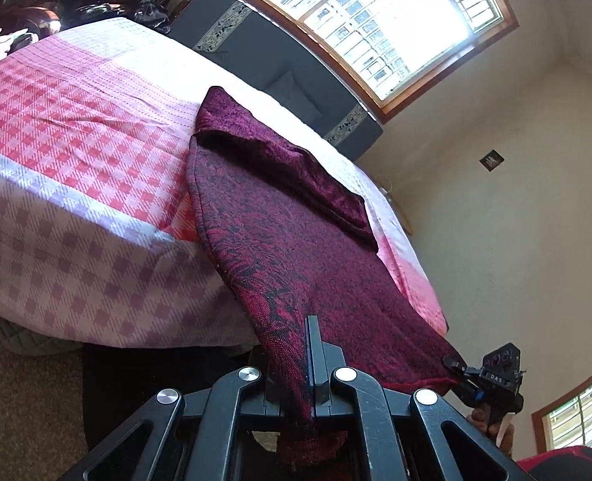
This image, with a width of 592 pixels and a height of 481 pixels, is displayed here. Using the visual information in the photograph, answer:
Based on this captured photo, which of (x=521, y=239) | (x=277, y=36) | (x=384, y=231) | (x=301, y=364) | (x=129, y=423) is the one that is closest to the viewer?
(x=129, y=423)

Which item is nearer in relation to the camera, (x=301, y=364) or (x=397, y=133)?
(x=301, y=364)

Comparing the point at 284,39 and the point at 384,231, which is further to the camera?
the point at 284,39

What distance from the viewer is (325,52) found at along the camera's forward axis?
1419 mm

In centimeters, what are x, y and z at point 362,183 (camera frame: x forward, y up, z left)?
(99.4, 22.6, -26.1)

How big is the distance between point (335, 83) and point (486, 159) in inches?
58.19

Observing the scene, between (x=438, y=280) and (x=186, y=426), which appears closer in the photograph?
(x=186, y=426)

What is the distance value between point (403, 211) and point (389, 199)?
55.0cm

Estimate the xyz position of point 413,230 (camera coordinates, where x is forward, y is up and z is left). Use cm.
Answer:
(215.7, 10.0, -103.3)

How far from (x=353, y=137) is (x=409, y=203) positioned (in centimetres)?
93.8

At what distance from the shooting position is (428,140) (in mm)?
2034

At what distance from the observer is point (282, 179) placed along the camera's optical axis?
0.39 meters

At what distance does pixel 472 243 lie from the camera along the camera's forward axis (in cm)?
169.4

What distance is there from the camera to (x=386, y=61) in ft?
5.50

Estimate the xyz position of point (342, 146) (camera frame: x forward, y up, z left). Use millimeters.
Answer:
(1741, 659, -325)

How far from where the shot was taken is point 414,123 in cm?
190.3

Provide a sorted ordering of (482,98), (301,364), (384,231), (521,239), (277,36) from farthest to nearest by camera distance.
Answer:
(482,98) → (521,239) → (277,36) → (384,231) → (301,364)

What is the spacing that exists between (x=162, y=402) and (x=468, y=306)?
199.3 centimetres

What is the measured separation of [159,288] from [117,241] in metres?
0.05

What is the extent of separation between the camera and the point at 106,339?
0.17 meters

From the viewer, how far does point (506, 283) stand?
1.38 meters

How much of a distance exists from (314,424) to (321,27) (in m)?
2.08

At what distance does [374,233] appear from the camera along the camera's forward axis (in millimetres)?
723
